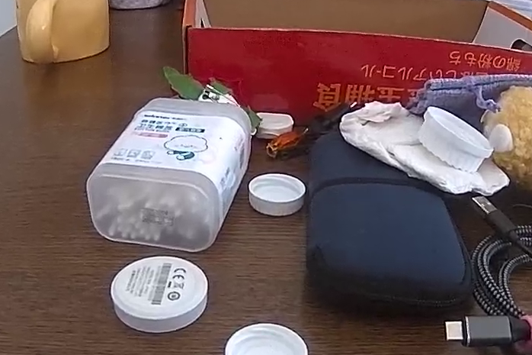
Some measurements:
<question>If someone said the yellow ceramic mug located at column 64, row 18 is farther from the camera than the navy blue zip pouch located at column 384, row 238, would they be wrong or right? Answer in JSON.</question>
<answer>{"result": "right"}</answer>
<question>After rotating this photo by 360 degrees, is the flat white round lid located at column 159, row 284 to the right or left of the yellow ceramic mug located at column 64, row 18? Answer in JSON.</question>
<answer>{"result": "right"}</answer>
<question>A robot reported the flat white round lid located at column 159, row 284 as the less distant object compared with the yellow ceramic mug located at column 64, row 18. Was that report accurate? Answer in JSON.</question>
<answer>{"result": "yes"}</answer>
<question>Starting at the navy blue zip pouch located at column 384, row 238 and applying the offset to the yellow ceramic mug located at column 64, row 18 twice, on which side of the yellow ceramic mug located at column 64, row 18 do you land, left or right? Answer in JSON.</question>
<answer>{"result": "left"}</answer>
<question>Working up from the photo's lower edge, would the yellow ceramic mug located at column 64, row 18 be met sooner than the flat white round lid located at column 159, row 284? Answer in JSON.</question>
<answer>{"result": "no"}</answer>
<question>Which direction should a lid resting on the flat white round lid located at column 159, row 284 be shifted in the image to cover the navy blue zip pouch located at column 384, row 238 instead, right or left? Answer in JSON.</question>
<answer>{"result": "right"}</answer>
